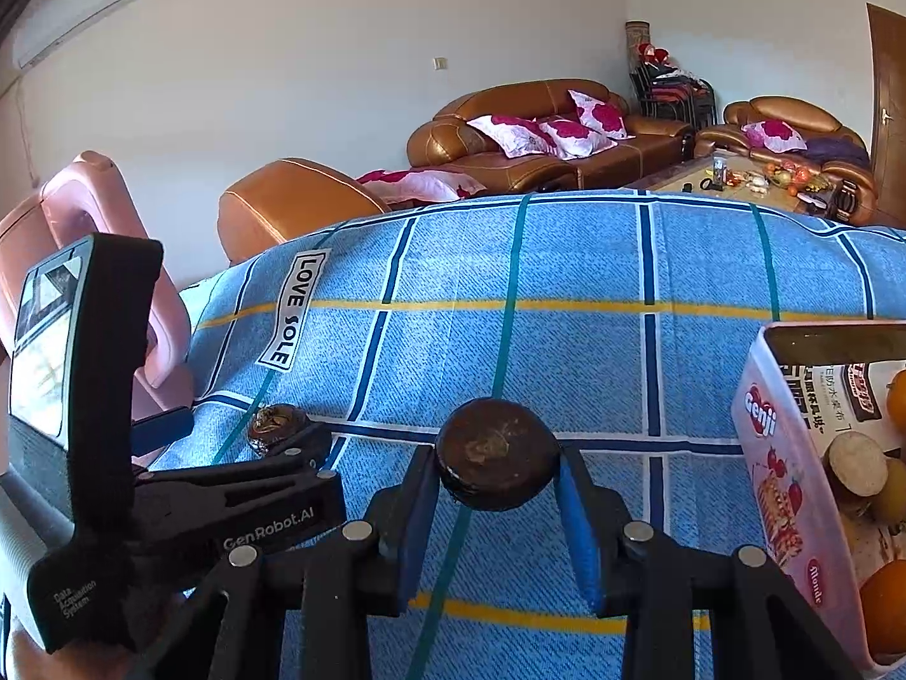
**To head to the dark brown round fruit at [497, 455], should the blue checked cloth at [617, 311] move down or up in the image?**
down

**The dark brown round fruit at [497, 455] wider than 7 cm? (Y/N)**
N

**If someone dragged the blue checked cloth at [617, 311] to the dark brown round fruit at [497, 455], would that drag bring the object closer to the camera or farther from it?**
closer

**Would moving the blue checked cloth at [617, 311] left or right bring it to the horizontal centre of the image?**
left

